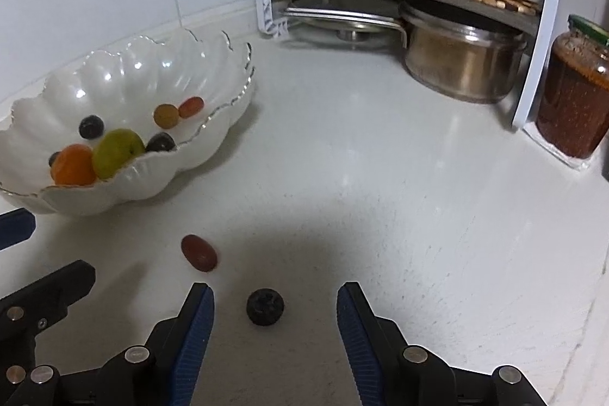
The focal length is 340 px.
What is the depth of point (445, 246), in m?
0.213
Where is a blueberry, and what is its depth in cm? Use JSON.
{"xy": [160, 142], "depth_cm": 27.0}
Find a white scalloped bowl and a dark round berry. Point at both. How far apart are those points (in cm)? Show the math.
White scalloped bowl: at (120, 87), depth: about 36.9 cm
Dark round berry: at (265, 306), depth: about 18.2 cm
Gap across the image: about 27.3 cm
Depth gap = 36.9 - 18.2 = 18.7 cm
Straight-line distance = sqrt(gap across the image^2 + depth gap^2) = sqrt(27.3^2 + 18.7^2) = 33.1 cm
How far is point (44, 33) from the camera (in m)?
0.331
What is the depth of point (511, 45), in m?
0.269
